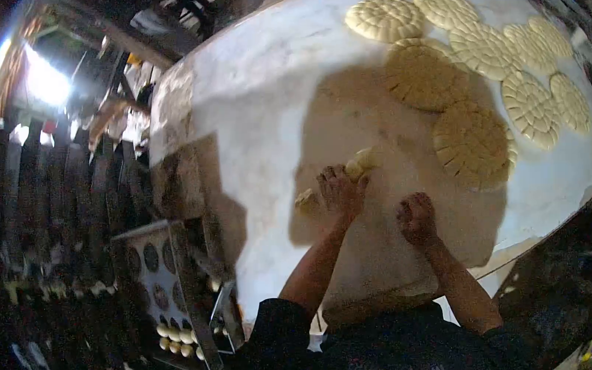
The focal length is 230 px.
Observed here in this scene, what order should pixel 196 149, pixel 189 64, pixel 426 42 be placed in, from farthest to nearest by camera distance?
1. pixel 189 64
2. pixel 196 149
3. pixel 426 42

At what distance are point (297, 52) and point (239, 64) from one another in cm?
23.1

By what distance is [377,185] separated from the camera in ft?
1.626

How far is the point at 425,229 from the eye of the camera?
1.470 feet

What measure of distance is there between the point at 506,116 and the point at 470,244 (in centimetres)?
36.5

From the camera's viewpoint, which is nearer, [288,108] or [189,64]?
[288,108]

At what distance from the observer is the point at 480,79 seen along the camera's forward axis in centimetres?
43.6

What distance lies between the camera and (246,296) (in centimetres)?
58.3

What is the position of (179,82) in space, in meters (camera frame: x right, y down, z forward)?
(-0.546, -0.468, 0.869)

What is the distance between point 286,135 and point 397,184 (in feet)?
1.067

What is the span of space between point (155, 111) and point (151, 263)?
703 mm

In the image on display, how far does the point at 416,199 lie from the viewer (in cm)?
46.1

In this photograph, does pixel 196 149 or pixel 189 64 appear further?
pixel 189 64

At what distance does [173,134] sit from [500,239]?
113.3cm

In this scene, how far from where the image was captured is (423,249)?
44.4 centimetres

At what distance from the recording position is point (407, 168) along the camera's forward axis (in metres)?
0.480

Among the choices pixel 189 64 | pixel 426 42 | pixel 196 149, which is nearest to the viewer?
pixel 426 42

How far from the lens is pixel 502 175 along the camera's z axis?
0.388 metres

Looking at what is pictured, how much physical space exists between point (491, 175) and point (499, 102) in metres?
0.227

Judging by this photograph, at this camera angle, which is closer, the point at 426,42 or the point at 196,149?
the point at 426,42

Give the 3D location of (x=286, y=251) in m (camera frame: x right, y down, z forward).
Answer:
(-0.026, 0.171, 0.573)

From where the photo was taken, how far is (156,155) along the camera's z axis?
0.813 metres

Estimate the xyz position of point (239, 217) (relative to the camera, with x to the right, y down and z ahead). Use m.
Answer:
(-0.162, 0.092, 0.631)
